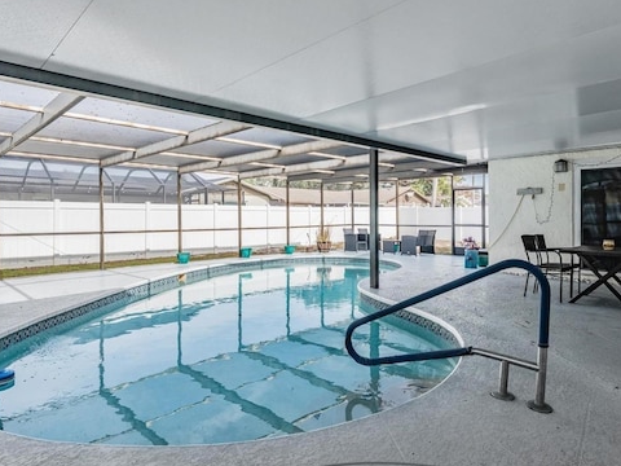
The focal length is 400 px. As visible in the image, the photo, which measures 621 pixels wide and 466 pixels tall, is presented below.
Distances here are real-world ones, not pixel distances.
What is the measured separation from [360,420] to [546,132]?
5.36 m

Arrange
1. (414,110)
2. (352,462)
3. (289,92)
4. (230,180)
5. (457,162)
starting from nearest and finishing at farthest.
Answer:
(352,462) < (289,92) < (414,110) < (457,162) < (230,180)

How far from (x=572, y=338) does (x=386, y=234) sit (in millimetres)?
13713

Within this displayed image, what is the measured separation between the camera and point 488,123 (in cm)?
540

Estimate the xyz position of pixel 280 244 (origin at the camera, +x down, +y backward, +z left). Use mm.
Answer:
(426, -15765, 1203)

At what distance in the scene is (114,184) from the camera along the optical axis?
13049 millimetres

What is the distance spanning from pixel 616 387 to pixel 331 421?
2.06 meters

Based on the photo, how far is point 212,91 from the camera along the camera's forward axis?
3814mm

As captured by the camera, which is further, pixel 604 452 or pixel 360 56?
pixel 360 56

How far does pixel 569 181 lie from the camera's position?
24.8ft

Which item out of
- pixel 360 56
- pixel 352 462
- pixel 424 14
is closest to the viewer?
pixel 352 462

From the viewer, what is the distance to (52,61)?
119 inches

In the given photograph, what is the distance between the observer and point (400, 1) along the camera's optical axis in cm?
229

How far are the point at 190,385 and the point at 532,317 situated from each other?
3954 mm

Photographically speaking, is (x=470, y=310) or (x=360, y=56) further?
(x=470, y=310)

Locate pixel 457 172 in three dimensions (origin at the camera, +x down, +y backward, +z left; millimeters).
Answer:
(-1597, -10663, -3881)

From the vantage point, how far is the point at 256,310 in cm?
702

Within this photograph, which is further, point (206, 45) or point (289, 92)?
point (289, 92)

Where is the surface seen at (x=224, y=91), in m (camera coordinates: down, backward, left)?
(-1.36, -3.83, 0.83)

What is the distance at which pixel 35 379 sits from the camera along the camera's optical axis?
4017 millimetres

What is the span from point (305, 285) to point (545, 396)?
6.76 m

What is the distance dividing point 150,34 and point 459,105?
3.30 meters

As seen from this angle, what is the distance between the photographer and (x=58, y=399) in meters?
3.65
